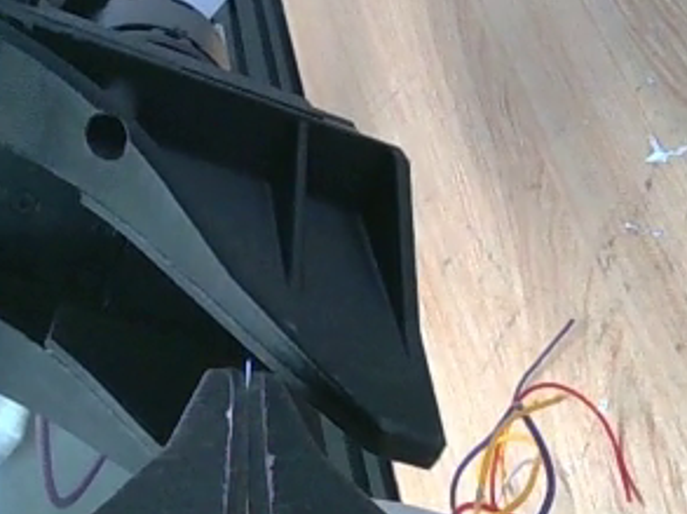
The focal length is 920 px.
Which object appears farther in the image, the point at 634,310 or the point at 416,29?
the point at 416,29

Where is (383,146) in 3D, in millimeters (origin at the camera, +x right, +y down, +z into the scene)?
(8, -23, 199)

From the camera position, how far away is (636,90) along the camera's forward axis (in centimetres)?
43.7

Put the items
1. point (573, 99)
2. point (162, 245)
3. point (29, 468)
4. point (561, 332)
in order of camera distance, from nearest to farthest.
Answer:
point (162, 245), point (561, 332), point (573, 99), point (29, 468)

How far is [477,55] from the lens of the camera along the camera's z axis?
1.753 feet

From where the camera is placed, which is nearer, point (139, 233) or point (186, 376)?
point (139, 233)

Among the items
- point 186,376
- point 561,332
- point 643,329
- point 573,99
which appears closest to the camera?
point 186,376

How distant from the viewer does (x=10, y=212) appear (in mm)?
198

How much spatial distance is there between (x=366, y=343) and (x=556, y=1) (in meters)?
0.391

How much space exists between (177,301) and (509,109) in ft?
1.073

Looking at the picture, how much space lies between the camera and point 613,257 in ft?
1.344

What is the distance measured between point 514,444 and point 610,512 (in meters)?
0.058

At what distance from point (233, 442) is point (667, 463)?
287mm

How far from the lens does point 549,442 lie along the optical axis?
0.398 metres

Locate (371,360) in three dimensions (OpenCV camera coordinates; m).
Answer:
(0.004, 0.017, 0.153)

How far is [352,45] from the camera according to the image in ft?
2.109

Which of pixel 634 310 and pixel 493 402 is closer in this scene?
pixel 634 310

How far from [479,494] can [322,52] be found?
1.211 ft

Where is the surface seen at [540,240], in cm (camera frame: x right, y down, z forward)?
(9.3, -0.8, 44.5)

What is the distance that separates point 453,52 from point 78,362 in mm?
414

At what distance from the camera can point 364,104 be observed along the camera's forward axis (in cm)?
60.5

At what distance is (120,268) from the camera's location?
205 millimetres

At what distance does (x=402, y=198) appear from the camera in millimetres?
190
